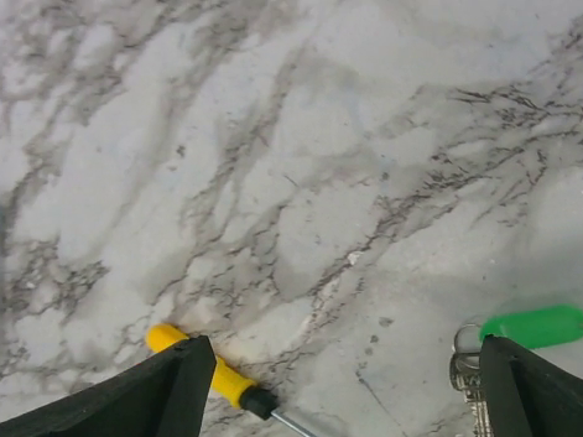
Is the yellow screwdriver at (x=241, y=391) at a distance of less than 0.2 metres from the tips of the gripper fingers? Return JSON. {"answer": true}
